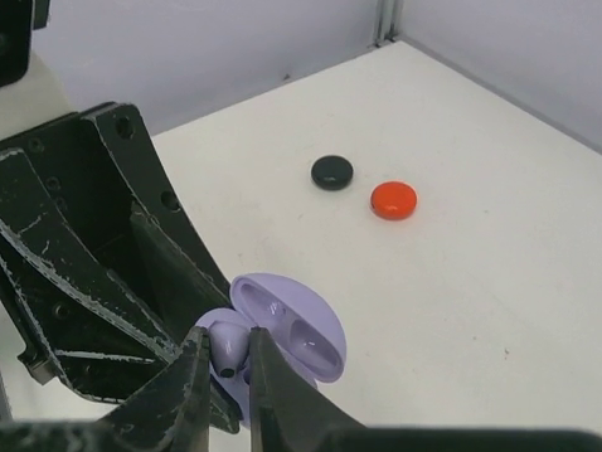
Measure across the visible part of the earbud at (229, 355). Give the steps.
Real size ≈ 1.7 cm
Edge pixels: (229, 322), (229, 378)
Apparent size = 378 - 322 = 56 px
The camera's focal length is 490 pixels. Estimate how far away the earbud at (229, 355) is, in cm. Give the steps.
Depth = focal length × real size / apparent size = 490 × 1.7 / 56 = 14.9 cm
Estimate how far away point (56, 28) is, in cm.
59.9
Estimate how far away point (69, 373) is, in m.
0.195
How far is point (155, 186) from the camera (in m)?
0.191
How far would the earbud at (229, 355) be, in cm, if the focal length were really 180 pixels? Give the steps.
Depth = focal length × real size / apparent size = 180 × 1.7 / 56 = 5.5 cm
